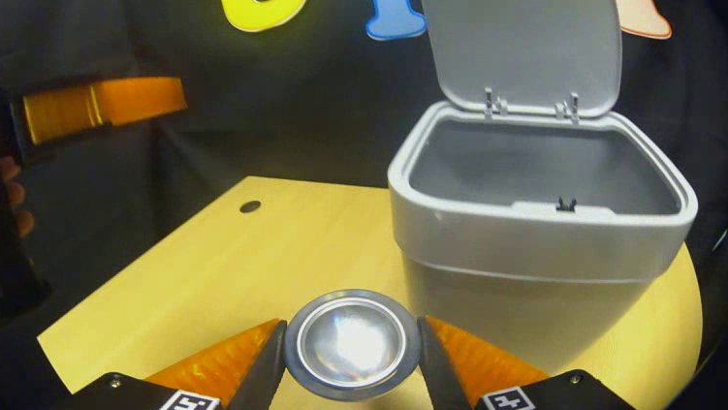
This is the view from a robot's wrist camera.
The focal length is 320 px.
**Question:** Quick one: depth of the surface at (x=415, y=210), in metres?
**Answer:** 0.140

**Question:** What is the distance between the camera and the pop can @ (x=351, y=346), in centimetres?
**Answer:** 11.8

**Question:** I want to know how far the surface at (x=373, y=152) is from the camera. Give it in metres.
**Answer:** 0.608

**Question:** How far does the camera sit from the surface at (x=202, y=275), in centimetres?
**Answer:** 45.2

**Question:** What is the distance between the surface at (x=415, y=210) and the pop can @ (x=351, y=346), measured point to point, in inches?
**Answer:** 2.9

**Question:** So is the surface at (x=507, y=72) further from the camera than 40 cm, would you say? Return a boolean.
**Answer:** False

